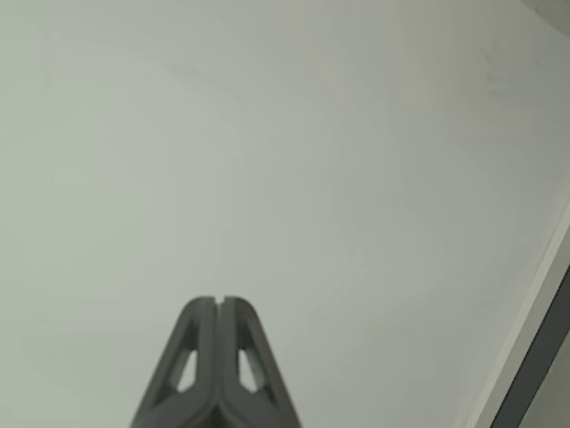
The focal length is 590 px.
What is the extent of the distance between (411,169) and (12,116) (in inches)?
15.10

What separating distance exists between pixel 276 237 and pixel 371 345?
0.19 metres

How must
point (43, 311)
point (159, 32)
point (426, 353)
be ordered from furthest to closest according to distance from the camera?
point (426, 353) > point (43, 311) > point (159, 32)

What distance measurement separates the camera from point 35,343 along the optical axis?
60.9cm

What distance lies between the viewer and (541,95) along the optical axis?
1.961 ft

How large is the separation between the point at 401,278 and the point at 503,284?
0.12 metres

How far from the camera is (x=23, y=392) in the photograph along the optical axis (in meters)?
0.63

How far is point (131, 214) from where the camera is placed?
1.875ft

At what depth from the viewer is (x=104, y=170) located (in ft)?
1.80

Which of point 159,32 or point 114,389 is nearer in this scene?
point 159,32

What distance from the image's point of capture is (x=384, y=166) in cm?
59.8

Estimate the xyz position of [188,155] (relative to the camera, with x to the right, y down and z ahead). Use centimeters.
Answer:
(-9.5, -5.5, 55.9)

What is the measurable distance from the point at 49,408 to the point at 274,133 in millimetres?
413

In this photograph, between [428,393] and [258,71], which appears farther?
[428,393]

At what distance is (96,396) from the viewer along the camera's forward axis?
0.65 m

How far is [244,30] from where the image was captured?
1.724ft

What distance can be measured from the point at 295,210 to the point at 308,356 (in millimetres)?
186

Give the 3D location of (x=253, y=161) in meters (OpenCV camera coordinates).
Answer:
(-0.034, -0.050, 0.572)

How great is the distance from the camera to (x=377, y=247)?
632 mm

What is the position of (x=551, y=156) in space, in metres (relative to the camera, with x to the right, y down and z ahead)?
(0.266, -0.056, 0.627)

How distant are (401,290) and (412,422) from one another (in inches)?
7.95

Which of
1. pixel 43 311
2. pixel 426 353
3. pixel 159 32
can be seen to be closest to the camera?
pixel 159 32
